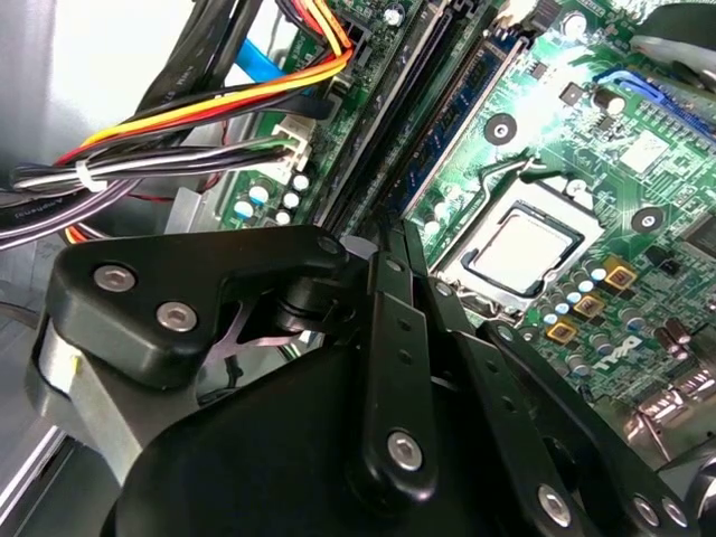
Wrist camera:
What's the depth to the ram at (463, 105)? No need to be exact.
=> The camera is 16 cm from the ram at (463, 105).
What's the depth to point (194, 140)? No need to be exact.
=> The camera is 18 cm from point (194, 140).
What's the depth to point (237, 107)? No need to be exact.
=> The camera is 12 cm from point (237, 107).
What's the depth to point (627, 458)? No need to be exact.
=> The camera is 9 cm from point (627, 458).
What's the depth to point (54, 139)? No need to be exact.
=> The camera is 20 cm from point (54, 139).
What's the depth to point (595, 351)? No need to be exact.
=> The camera is 22 cm from point (595, 351).
